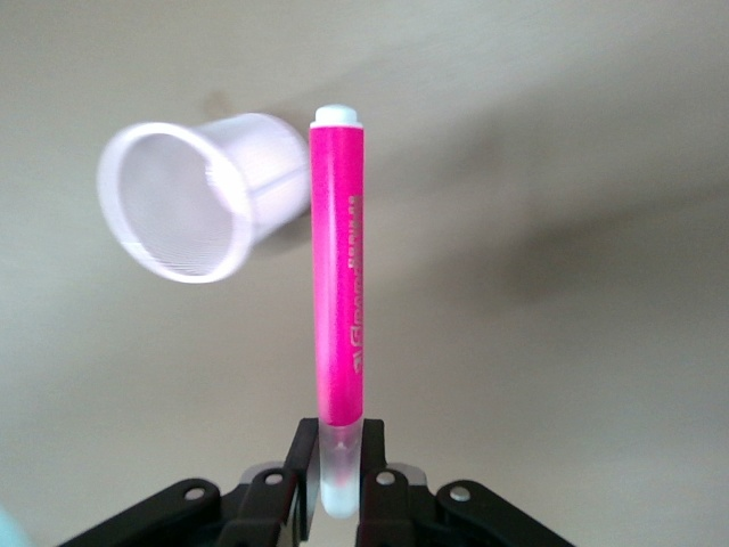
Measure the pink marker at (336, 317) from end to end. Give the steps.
Physical size ≈ 13.2 cm
Edge pixels: (336, 105), (336, 516)
Apparent size = 516 - 105 = 411 px
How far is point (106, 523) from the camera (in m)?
0.099
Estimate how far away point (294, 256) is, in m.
0.341
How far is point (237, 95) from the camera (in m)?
0.298
